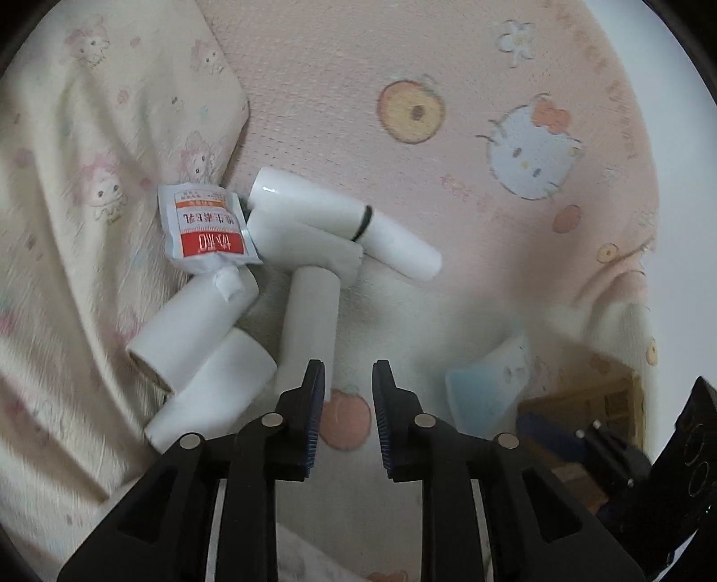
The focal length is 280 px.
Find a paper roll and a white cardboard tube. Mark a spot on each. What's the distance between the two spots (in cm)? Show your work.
Paper roll: pixel (175, 342), depth ≈ 13.9 cm
White cardboard tube: pixel (290, 245), depth ≈ 21.7 cm
Difference in the image plane ≈ 8.9 cm
Depth difference = 21.7 - 13.9 = 7.8 cm
Straight-line distance = √(difference in the image plane² + depth difference²) = √(8.9² + 7.8²) = 11.8 cm
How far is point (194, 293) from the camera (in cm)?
15.9
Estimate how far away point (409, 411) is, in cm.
8.7
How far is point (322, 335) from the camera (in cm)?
20.9
